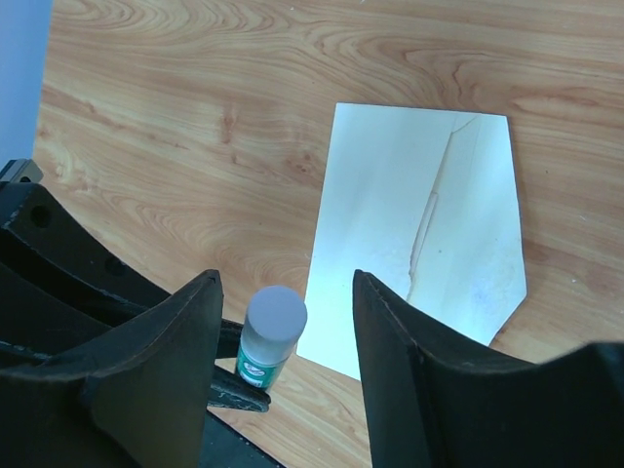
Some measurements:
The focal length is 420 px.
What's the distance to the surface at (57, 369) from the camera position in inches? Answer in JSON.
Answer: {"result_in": 2.5}
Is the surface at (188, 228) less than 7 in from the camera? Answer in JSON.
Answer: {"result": false}
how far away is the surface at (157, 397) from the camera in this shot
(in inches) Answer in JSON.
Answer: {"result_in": 3.0}
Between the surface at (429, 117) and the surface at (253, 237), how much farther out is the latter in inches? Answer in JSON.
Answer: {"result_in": 3.2}
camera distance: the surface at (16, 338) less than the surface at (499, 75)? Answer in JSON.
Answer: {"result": true}
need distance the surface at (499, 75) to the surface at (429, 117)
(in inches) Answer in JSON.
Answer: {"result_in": 2.0}
